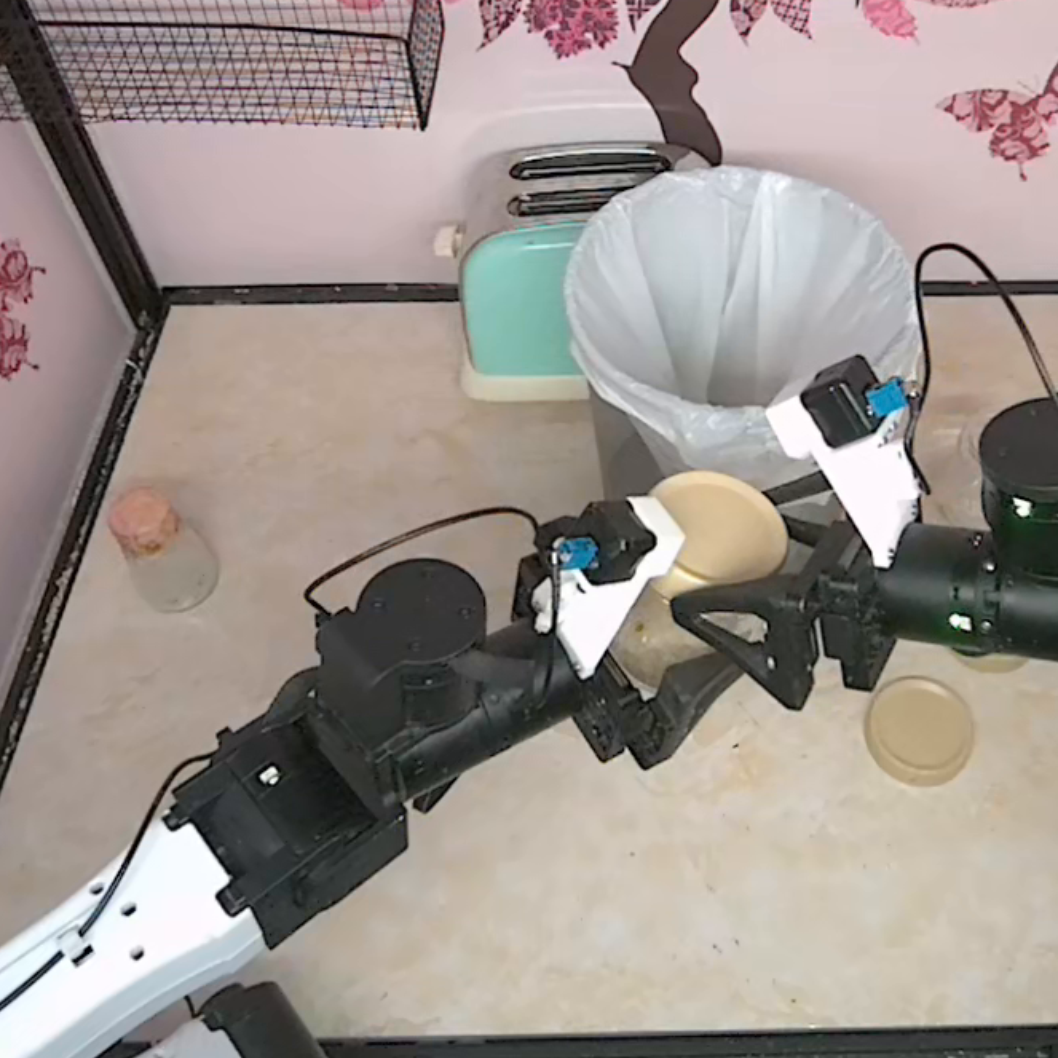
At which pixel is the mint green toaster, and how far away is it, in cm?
(516, 262), 102.5 cm
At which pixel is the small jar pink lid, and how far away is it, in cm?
(168, 556), 93.8 cm
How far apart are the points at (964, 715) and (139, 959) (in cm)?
64.9
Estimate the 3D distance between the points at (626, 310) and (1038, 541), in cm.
51.9
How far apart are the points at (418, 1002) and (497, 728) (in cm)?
36.3
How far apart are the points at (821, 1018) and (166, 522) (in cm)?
61.6
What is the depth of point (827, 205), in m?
0.923
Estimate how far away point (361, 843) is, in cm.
51.0
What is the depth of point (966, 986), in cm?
81.3
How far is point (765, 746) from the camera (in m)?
0.921
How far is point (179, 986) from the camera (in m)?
0.483
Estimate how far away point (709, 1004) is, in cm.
80.1
